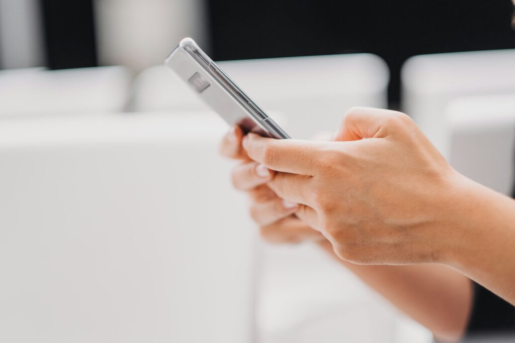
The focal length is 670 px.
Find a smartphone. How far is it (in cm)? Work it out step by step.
Pixel: (220, 90)
Edges: (174, 49), (285, 138)
Span in pixels = √((285 - 174)² + (138 - 49)²) = 142 px
Physical span ≈ 10.1 cm
Distance from the camera = focal length · physical span / span in pixels = 670 · 10.1 / 142 = 47.7 cm
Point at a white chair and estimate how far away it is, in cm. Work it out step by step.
Pixel: (283, 89)
Edges: (135, 91), (386, 87)
Span in pixels = √((386 - 135)² + (91 - 87)²) = 251 px
Physical span ≈ 38.0 cm
Distance from the camera = focal length · physical span / span in pixels = 670 · 38.0 / 251 = 101.4 cm
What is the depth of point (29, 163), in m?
0.586
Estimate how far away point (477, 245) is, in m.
0.424
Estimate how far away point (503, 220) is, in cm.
42.7
